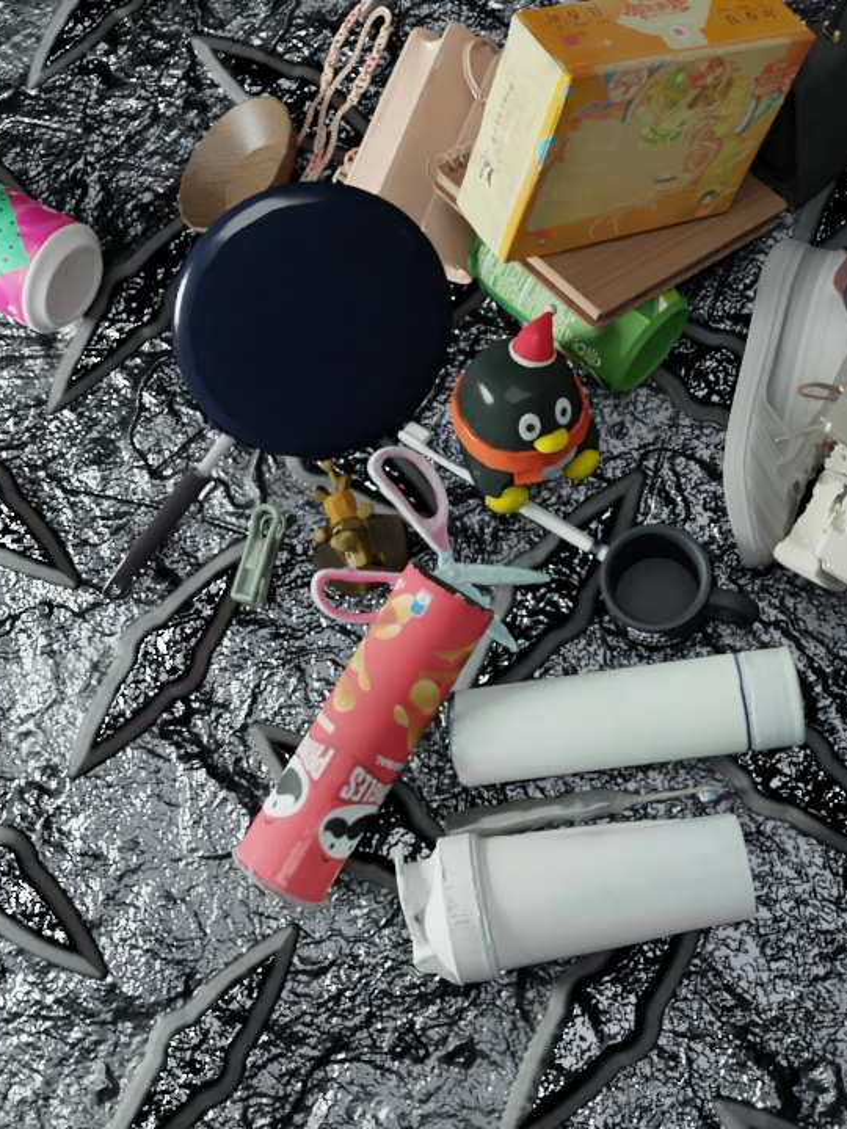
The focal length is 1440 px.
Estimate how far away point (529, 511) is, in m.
1.025
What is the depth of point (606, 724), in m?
0.922
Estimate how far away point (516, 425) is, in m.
0.939
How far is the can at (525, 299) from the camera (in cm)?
101.6
